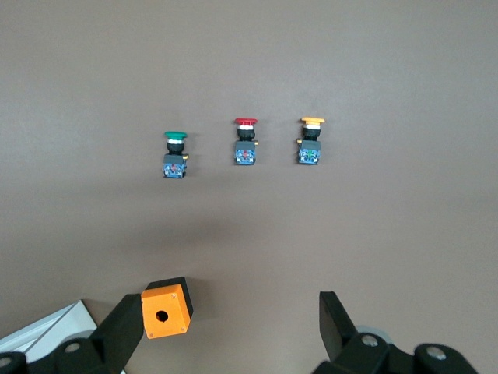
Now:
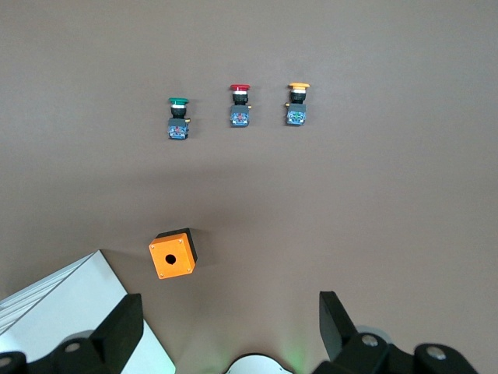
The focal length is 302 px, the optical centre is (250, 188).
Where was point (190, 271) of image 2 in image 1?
[184, 330]
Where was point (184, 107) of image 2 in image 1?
[182, 143]
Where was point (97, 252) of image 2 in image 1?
[79, 302]
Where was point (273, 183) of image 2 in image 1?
[281, 228]
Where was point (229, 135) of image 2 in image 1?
[233, 174]
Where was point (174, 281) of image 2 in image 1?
[166, 341]
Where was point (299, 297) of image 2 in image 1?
[309, 357]
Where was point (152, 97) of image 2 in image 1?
[146, 129]
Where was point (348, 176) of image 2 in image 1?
[367, 221]
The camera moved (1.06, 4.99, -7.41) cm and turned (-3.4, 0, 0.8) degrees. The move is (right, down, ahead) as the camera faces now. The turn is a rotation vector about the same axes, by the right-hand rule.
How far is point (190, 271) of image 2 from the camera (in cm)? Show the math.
In image 1: (184, 330)
Lens distortion: small
With the camera's turn undone = (184, 330) rotated by (3.4, 0, -0.8) degrees = (188, 310)
Shift in y = 310 - 271 = 39 px
Pixels from centre = 310 - 188 = 122 px
Depth = (focal length * move down - pixels from centre * move ahead) / shift = (302 * 4.99 - 122 * (-7.41)) / 39 = (1506.98 - (-904.02)) / 39 = 2411 / 39 = 61.8 cm
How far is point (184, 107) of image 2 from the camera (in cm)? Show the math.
In image 1: (182, 143)
Lens distortion: small
With the camera's turn undone = (182, 143) rotated by (3.4, 0, -0.8) degrees = (181, 125)
Shift in y = 125 - 107 = 18 px
Pixels from centre = 125 - 188 = -63 px
Depth = (focal length * move down - pixels from centre * move ahead) / shift = (302 * 4.99 - (-63) * (-7.41)) / 18 = (1506.98 - 466.83) / 18 = 1040.15 / 18 = 57.8 cm
